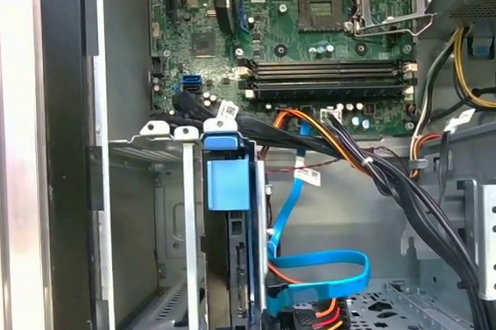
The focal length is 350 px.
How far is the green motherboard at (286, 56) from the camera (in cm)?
32.2
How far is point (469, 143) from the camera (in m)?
0.243
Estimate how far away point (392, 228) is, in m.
0.344
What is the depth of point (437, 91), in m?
0.331
